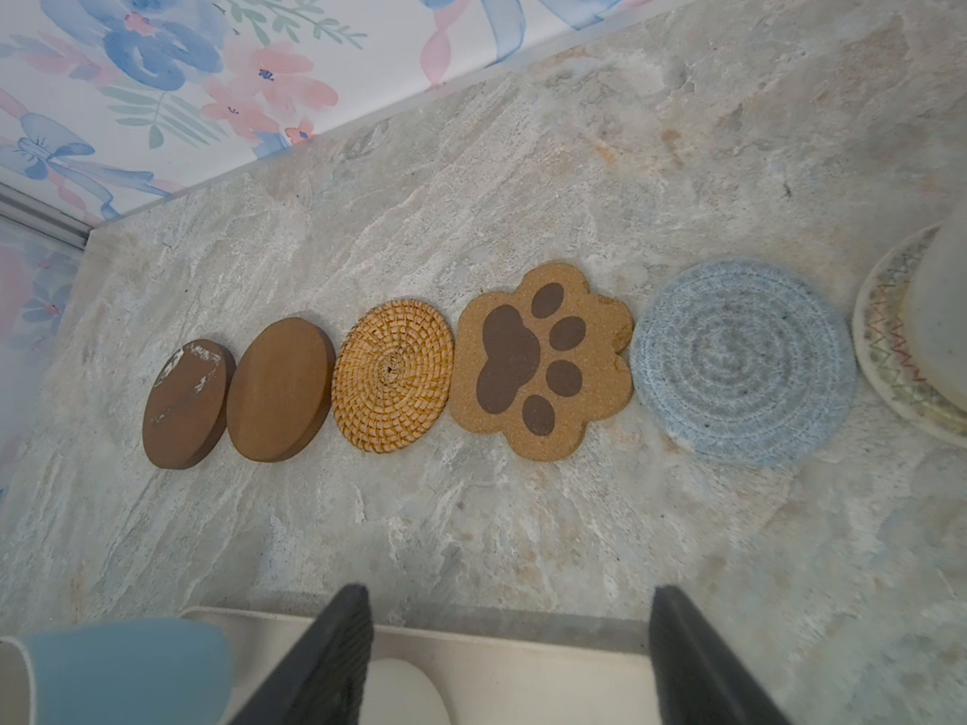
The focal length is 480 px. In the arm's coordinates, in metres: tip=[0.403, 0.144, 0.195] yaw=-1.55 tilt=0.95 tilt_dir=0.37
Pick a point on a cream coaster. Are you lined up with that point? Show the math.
Cream coaster: pixel (891, 345)
Going straight down, the gripper lands at: (654, 578)
Offset right in the picture ~ 0.121 m
Offset up in the picture ~ 0.094 m
Picture right, in the arm's axes = (cos(yaw), sin(yaw)) = (cos(-1.55), sin(-1.55)) = (0.021, -1.000)
Picture up, in the arm's axes = (-sin(yaw), cos(yaw)) = (1.000, 0.021)
Move = offset right * picture right + offset up * picture up = 0.121 * (0.021, -1.000) + 0.094 * (1.000, 0.021) = (0.097, -0.119) m
New position = tip + move = (0.403, 0.144) + (0.097, -0.119) = (0.500, 0.025) m
Distance to move = sqrt(0.097**2 + (-0.119)**2) = 0.154 m
Lined up (within 0.02 m)? 0.154 >= 0.02, so no
